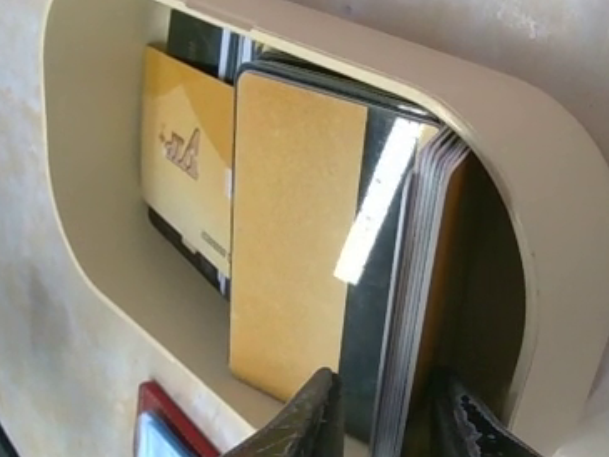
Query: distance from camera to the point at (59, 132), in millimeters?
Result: It's roughly 252mm from the lens.
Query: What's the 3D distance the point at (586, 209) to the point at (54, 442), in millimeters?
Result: Somewhere around 415mm.
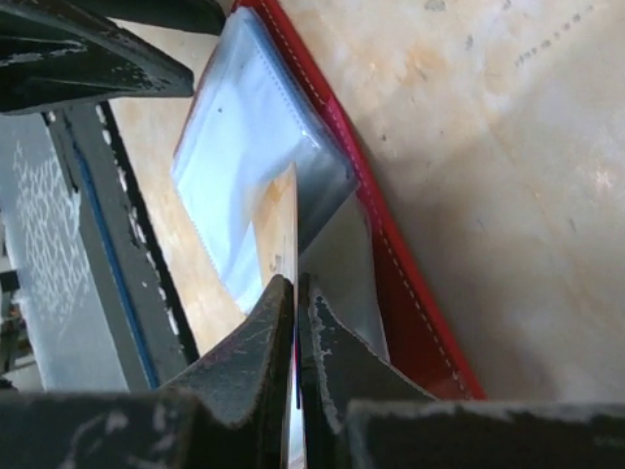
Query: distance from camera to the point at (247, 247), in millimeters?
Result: It's roughly 208mm from the lens.
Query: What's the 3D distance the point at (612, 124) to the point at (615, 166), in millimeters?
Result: Somewhere around 8mm.
